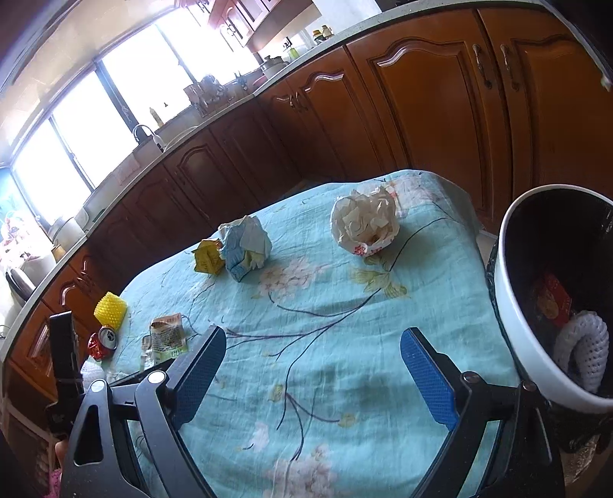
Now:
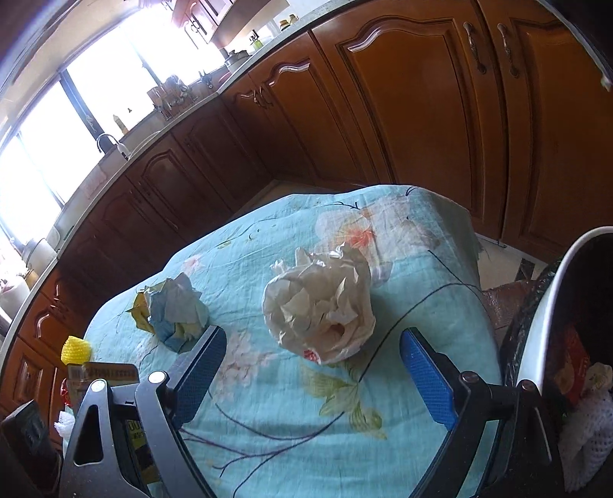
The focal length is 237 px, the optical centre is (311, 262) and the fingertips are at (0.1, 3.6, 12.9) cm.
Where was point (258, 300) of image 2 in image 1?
[314, 237]
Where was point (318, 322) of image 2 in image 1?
[365, 227]
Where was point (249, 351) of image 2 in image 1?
[308, 267]
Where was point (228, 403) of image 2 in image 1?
[290, 300]
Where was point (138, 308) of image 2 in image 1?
[204, 249]
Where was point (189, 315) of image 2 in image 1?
[258, 246]
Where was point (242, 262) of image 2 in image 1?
[298, 217]
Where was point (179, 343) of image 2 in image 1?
[243, 271]
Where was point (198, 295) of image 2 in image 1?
[266, 233]
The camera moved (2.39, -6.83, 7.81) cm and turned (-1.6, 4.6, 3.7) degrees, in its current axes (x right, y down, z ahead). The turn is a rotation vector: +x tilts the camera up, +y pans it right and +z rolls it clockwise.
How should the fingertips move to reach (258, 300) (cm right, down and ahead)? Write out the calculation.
In image 1: (314, 237)
Lens distortion: small
Without the rotation = (314, 237) rotated by (1.6, -4.6, -3.7) degrees = (293, 231)
Parallax in y = 231 − 300 = -69 px
Pixels from centre = 231 − 262 = -31 px
Depth = (focal length × move down − pixels from centre × move ahead) ÷ parallax = (237 × (-6.83) − (-31) × 7.81) ÷ (-69) = (-1618.71 − (-242.11)) ÷ (-69) = -1376.6 ÷ (-69) = 20.0 cm
Right of the camera ≈ -4.6 cm
Down from the camera ≈ 3.3 cm
From the fingertips = (right, down, depth) − fingertips = (-4.6, 3.3, 20.0) − (0.1, 3.6, 12.9) = (-4.7, -0.3, 7.1) cm
Between the fingers? no
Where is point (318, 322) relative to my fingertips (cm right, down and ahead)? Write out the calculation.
In image 1: (365, 227)
Lens distortion: small
Without the rotation = (365, 227) rotated by (1.6, -4.6, -3.7) degrees = (343, 218)
Parallax in y = 218 − 322 = -104 px
Pixels from centre = 218 − 262 = -44 px
Depth = (focal length × move down − pixels from centre × move ahead) ÷ parallax = (237 × (-6.83) − (-44) × 7.81) ÷ (-104) = (-1618.71 − (-343.64)) ÷ (-104) = -1275.07 ÷ (-104) = 12.3 cm
Right of the camera = (x − centre x) × depth ÷ focal length = (318 − 311) × 12.3 ÷ 237 = 0.4 cm
Down from the camera = (y − centre y) × depth ÷ focal length = (322 − 262) × 12.3 ÷ 237 = 3.1 cm
From the fingertips = (right, down, depth) − fingertips = (0.4, 3.1, 12.3) − (0.1, 3.6, 12.9) = (0.3, -0.5, -0.6) cm
Between the fingers? yes
